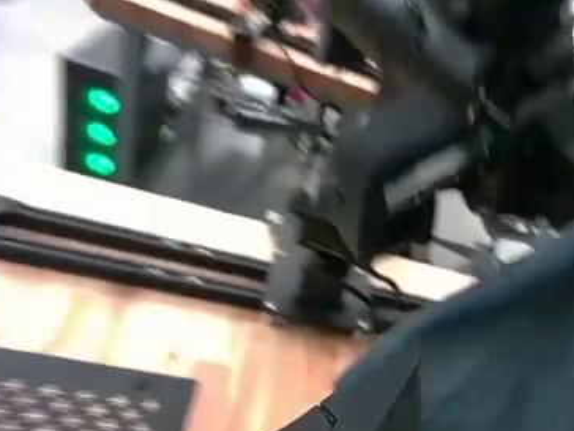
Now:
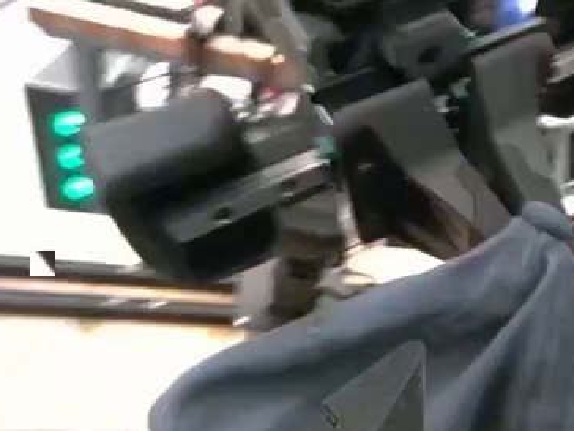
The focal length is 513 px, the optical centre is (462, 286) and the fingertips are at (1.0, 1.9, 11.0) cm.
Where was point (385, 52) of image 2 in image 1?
[530, 70]
